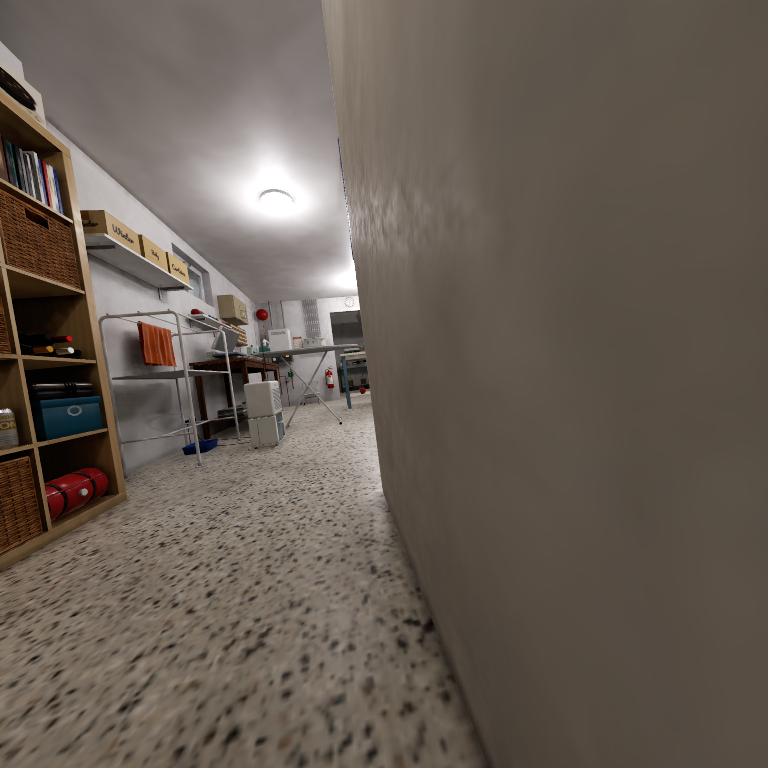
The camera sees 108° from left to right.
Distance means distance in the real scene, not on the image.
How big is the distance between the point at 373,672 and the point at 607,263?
67.1cm

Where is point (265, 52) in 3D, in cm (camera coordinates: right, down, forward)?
(-66.3, -185.5, 154.8)

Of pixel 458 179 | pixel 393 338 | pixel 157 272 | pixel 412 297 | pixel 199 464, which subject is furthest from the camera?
pixel 157 272

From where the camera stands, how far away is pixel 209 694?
478 millimetres

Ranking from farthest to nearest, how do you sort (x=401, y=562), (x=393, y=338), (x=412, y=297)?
(x=401, y=562), (x=393, y=338), (x=412, y=297)

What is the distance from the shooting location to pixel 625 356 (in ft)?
0.399

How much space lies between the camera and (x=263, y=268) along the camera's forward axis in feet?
14.333

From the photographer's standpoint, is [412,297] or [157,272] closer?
[412,297]

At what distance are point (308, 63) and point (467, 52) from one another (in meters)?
2.227

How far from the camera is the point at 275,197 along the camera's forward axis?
2.653 metres

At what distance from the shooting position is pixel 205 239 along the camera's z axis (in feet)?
10.985

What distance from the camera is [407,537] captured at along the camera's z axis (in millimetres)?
732

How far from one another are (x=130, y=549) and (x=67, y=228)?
1.559 m

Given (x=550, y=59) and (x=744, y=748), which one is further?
(x=550, y=59)

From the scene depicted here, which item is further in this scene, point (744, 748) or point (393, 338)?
point (393, 338)

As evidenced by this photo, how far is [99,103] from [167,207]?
106.6cm

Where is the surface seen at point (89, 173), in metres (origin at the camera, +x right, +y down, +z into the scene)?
(-2.179, -1.557, 2.047)

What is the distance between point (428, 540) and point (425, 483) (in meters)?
0.121

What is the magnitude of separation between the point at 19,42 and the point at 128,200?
1.140 metres

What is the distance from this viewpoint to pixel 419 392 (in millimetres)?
446

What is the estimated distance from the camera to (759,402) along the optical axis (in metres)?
0.084

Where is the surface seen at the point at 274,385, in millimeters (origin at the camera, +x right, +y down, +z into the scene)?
(-984, 13, 2487)

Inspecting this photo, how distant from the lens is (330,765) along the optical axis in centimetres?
37.2
